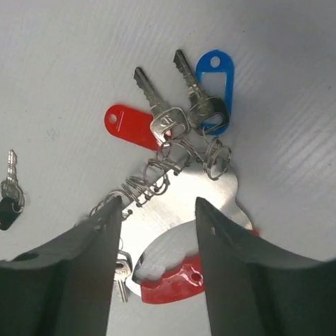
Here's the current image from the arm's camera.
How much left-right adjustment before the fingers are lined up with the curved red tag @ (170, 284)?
0.9 centimetres to the right

